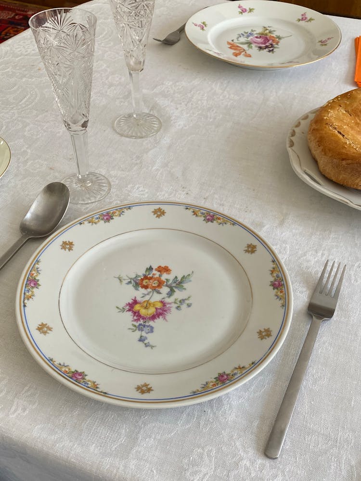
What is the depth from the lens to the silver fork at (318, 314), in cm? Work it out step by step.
Edge pixels: (335, 262), (269, 459)
Actual span across the view ≈ 20.2 cm
Span in the image = √((335 - 269)² + (459 - 262)²) = 208 px
Focal length ≈ 490 px
Distance from the camera = focal length · actual span / span in the image = 490 · 20.2 / 208 = 47.6 cm
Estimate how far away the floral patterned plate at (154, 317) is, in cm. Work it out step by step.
Edge pixels: (15, 304), (293, 304)
Actual span across the view ≈ 29.3 cm
Span in the image = 293 - 15 = 278 px
Distance from the camera = focal length · actual span / span in the image = 490 · 29.3 / 278 = 51.6 cm
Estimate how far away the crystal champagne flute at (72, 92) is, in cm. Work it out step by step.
Edge pixels: (59, 8), (102, 200)
Actual span across the view ≈ 23.5 cm
Span in the image = √((102 - 59)² + (200 - 8)²) = 197 px
Distance from the camera = focal length · actual span / span in the image = 490 · 23.5 / 197 = 58.5 cm
